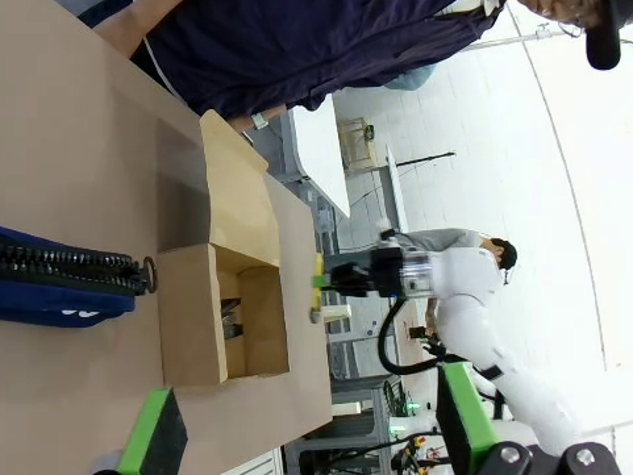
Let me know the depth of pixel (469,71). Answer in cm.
459.5 cm

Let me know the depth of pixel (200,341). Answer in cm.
57.4 cm

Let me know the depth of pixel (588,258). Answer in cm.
384.9 cm

